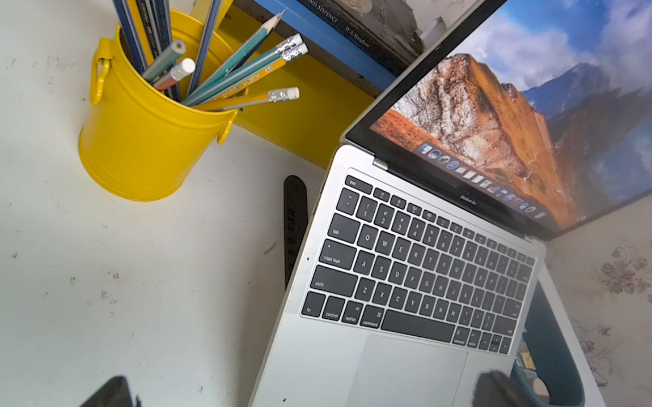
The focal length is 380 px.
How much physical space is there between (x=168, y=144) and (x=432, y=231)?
0.223m

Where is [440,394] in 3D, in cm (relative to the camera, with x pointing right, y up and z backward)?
(10.7, -16.9, -38.0)

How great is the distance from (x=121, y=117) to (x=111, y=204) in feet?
0.256

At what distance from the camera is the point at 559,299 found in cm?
81.1

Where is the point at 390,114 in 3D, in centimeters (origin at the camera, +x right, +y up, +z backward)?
(4.5, 5.9, -26.5)

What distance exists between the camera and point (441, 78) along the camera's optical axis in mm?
251

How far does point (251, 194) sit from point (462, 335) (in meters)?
0.245

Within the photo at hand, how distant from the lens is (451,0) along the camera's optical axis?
1.926ft

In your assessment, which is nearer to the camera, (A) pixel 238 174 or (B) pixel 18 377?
(B) pixel 18 377

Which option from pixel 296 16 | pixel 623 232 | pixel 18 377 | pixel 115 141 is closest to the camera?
pixel 18 377

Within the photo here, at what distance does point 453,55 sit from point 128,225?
266 millimetres

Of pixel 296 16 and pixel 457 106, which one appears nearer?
pixel 457 106

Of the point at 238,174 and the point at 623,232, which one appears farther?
the point at 623,232

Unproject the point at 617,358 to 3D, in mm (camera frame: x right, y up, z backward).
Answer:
(561, -276, -783)

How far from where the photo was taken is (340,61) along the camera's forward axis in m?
0.377

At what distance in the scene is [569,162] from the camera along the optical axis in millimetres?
336

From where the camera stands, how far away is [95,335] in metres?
0.252

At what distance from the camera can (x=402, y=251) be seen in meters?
0.319

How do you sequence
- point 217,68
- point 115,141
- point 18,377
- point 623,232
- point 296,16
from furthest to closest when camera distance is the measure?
1. point 623,232
2. point 296,16
3. point 217,68
4. point 115,141
5. point 18,377

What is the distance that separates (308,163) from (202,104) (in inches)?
8.38

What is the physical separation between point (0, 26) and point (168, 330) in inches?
10.93

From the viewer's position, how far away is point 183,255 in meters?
0.316

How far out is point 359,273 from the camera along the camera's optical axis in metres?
0.299
